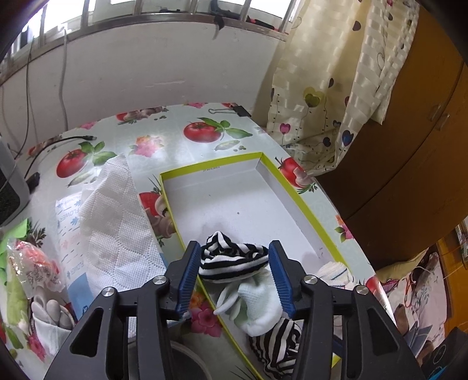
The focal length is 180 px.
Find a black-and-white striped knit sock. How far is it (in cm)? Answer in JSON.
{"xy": [226, 262], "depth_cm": 12.9}
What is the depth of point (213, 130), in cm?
31.6
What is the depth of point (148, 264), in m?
0.11
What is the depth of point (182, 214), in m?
0.20
